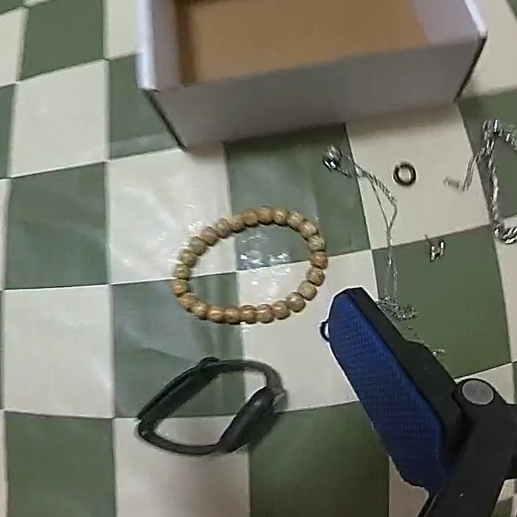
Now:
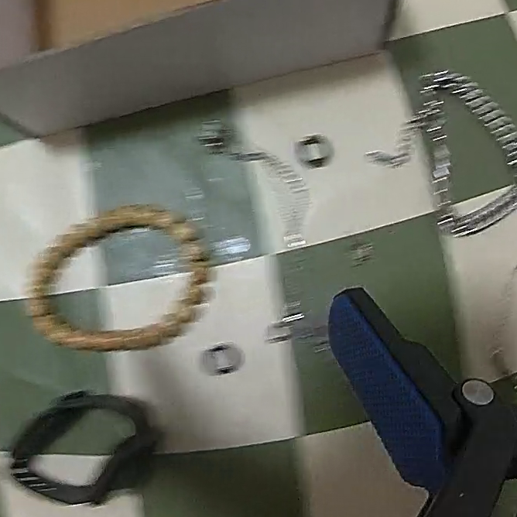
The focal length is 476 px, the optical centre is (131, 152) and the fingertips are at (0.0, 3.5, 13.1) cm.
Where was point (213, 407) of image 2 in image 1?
[328, 370]
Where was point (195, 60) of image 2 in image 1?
[319, 99]
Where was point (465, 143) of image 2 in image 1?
[510, 175]
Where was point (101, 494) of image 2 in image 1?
[227, 450]
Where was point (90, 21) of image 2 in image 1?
[230, 58]
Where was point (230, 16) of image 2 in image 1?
[350, 69]
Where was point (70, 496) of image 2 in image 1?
[195, 454]
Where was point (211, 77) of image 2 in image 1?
[327, 113]
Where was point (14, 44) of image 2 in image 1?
[172, 68]
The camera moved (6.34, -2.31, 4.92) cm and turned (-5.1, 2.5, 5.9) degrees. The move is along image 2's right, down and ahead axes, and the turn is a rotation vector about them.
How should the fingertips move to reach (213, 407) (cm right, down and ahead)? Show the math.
In image 1: (328, 370)
Lens distortion: large, but it mostly cancels out here
Corrected for the turn = (328, 370) rotated by (5.1, -2.5, -5.9) degrees = (316, 298)
Parallax in y = 298 - 407 = -109 px
Pixels from centre = 298 - 152 = 146 px
Depth = (focal length × move down - pixels from centre × move ahead) / parallax = (476 × (-2.31) - 146 × 4.92) / (-109) = (-1099.56 - 718.32) / (-109) = -1817.88 / (-109) = 16.7 cm
Right of the camera ≈ 3.2 cm
Down from the camera ≈ 10.1 cm
Offset = (right, down, depth) - fingertips = (3.2, 10.1, 16.7) - (0.0, 3.5, 13.1) = (3.2, 6.6, 3.6) cm
If I closed now, would that point be between the fingertips? no
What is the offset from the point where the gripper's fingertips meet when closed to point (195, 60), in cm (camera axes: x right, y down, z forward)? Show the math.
In image 1: (319, 99)
Lens distortion: too large to triangulate
Estimated depth ≈ 18.1 cm
Right of the camera = (x - centre x) × depth / focal length = (195 - 131) × 18.1 / 476 = 2.4 cm
Down from the camera = (y - centre y) × depth / focal length = (60 - 152) × 18.1 / 476 = -3.5 cm
Offset = (right, down, depth) - fingertips = (2.4, -3.5, 18.1) - (0.0, 3.5, 13.1) = (2.4, -7.0, 5.0) cm
If I closed now, would that point be between the fingertips? no
